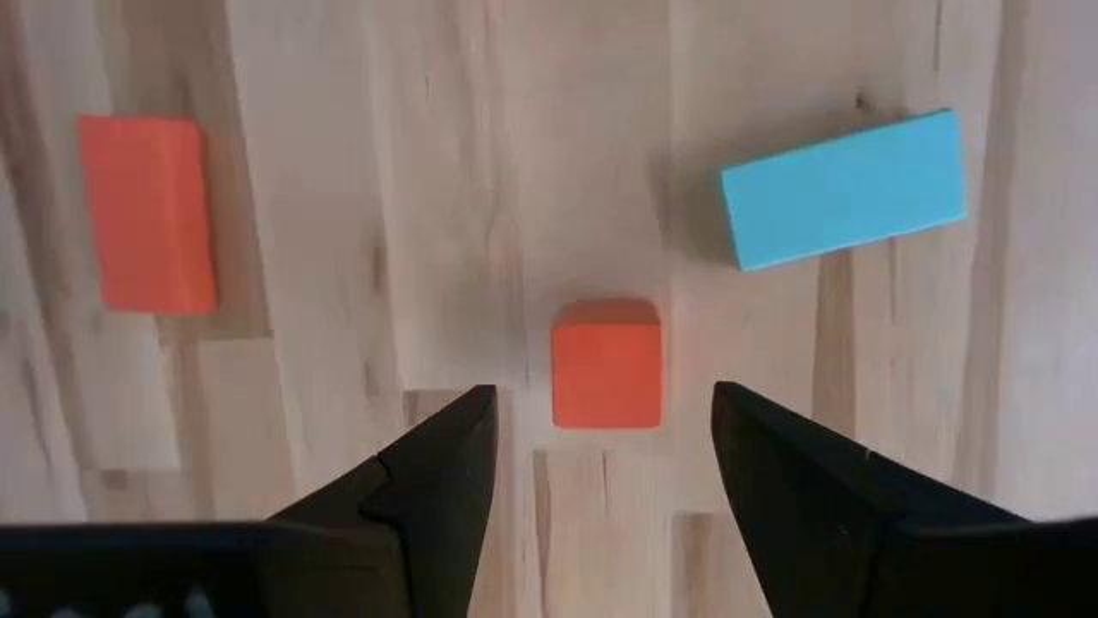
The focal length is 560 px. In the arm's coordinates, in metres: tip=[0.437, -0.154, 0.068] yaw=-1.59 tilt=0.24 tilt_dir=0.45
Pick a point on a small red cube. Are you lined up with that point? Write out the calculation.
Small red cube: at (604, 364)
Spot straight below the gripper: (617, 357)
Offset right in the image ~ -0.003 m
Offset up in the image ~ -0.002 m
Image right, in the arm's axes = (cos(yaw), sin(yaw)) = (cos(-1.59), sin(-1.59)) = (-0.019, -1.000)
Image up, in the arm's axes = (-sin(yaw), cos(yaw)) = (1.000, -0.019)
Move = offset right * image right + offset up * image up = -0.003 * (-0.019, -1.000) + (-0.002) * (1.000, -0.019) = (-0.002, 0.003) m
New position = tip + move = (0.437, -0.154) + (-0.002, 0.003) = (0.435, -0.151) m
Length of the move = sqrt((-0.002)**2 + 0.003**2) = 0.004 m
Lined up (within 0.02 m)? 0.004 < 0.02, so yes
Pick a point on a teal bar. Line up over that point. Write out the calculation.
Teal bar: at (843, 167)
Spot straight below the gripper: (617, 357)
Offset right in the image ~ 0.060 m
Offset up in the image ~ 0.051 m
Image right, in the arm's axes = (cos(yaw), sin(yaw)) = (cos(-1.59), sin(-1.59)) = (-0.019, -1.000)
Image up, in the arm's axes = (-sin(yaw), cos(yaw)) = (1.000, -0.019)
Move = offset right * image right + offset up * image up = 0.060 * (-0.019, -1.000) + 0.051 * (1.000, -0.019) = (0.050, -0.061) m
New position = tip + move = (0.437, -0.154) + (0.050, -0.061) = (0.487, -0.215) m
Length of the move = sqrt(0.050**2 + (-0.061)**2) = 0.079 m
Already lined up (within 0.02 m)? 0.079 >= 0.02, so no
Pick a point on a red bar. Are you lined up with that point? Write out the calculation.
Red bar: at (148, 210)
Spot straight below the gripper: (617, 357)
Offset right in the image ~ -0.145 m
Offset up in the image ~ 0.040 m
Image right, in the arm's axes = (cos(yaw), sin(yaw)) = (cos(-1.59), sin(-1.59)) = (-0.019, -1.000)
Image up, in the arm's axes = (-sin(yaw), cos(yaw)) = (1.000, -0.019)
Move = offset right * image right + offset up * image up = -0.145 * (-0.019, -1.000) + 0.040 * (1.000, -0.019) = (0.043, 0.144) m
New position = tip + move = (0.437, -0.154) + (0.043, 0.144) = (0.480, -0.010) m
Length of the move = sqrt(0.043**2 + 0.144**2) = 0.150 m
Lined up (within 0.02 m)? 0.150 >= 0.02, so no
